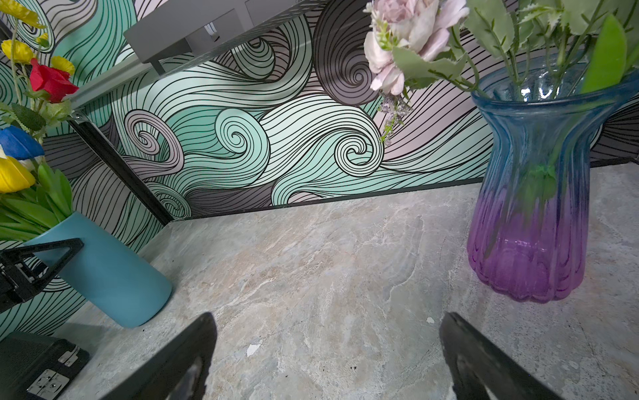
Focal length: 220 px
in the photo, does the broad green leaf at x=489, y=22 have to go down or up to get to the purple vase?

Down

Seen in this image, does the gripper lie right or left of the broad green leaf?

Left

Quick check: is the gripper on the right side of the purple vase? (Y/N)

N

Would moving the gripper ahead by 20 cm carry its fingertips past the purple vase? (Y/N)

Y

